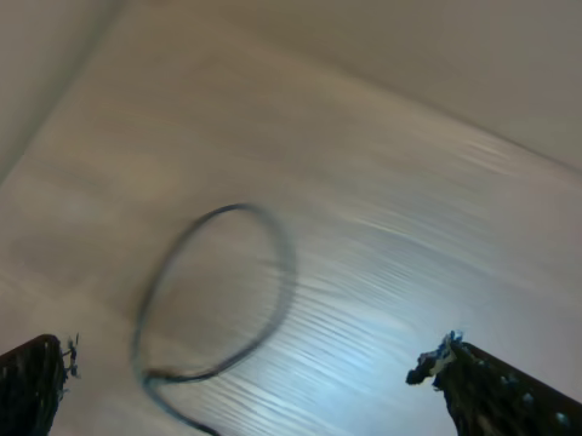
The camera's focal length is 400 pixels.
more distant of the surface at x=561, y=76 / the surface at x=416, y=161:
The surface at x=416, y=161
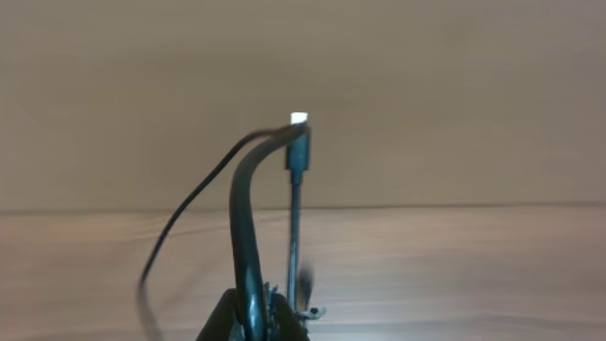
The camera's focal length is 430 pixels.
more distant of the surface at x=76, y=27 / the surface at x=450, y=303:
The surface at x=450, y=303
